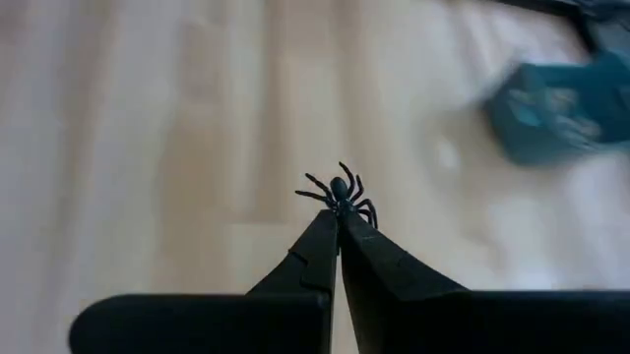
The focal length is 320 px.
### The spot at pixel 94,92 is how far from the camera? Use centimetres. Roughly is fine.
Approximately 21 centimetres.

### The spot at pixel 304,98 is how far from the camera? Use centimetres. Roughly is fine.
Approximately 26 centimetres.

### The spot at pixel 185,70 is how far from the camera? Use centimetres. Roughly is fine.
Approximately 24 centimetres.

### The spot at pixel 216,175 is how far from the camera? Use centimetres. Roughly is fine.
Approximately 22 centimetres.

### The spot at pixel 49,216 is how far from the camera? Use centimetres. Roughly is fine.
Approximately 18 centimetres.

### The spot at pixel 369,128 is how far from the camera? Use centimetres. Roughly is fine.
Approximately 27 centimetres.

